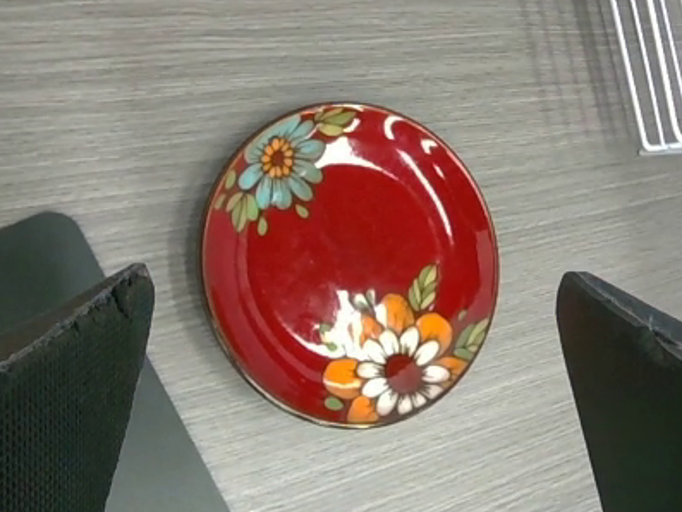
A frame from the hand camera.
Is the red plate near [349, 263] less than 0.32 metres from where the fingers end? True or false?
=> True.
